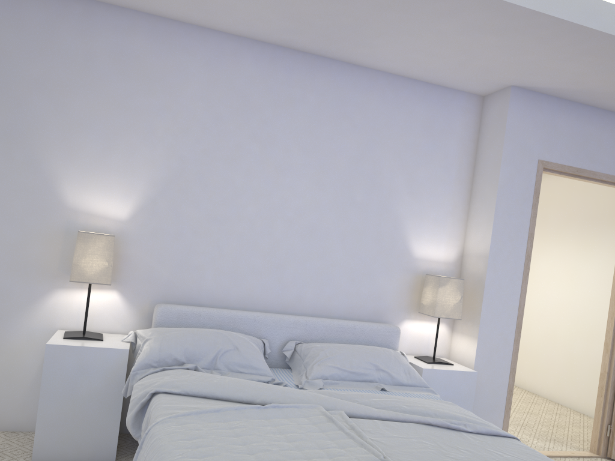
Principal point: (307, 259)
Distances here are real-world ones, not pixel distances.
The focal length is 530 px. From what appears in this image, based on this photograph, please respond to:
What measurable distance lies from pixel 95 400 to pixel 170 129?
160cm

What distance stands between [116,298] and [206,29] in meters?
1.71

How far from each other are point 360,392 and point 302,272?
3.46ft

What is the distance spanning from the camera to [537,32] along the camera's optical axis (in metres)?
2.73

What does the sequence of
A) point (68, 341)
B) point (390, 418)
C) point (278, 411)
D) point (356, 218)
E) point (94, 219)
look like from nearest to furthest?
point (278, 411)
point (390, 418)
point (68, 341)
point (94, 219)
point (356, 218)

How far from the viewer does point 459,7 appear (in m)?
2.58

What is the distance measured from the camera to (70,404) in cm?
272

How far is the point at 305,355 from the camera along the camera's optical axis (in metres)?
3.18

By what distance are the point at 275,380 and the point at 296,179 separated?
1294mm

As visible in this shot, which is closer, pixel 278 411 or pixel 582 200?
pixel 278 411

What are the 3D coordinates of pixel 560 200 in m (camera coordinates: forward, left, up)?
(5.84, -2.78, 0.64)

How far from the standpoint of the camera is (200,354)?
111 inches

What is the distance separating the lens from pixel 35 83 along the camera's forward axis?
9.75 ft

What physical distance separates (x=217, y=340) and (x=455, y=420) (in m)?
1.29

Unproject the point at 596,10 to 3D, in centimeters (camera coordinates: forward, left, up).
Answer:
(262, -142, 123)

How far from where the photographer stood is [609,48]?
2.82 meters

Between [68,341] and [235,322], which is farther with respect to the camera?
[235,322]

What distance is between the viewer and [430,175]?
3.73m

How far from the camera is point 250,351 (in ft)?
9.57

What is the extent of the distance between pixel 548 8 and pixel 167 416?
252 cm

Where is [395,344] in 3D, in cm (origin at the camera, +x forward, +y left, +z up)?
(352, -58, -57)

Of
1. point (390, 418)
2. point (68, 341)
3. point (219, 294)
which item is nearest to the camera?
point (390, 418)

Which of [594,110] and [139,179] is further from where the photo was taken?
[594,110]
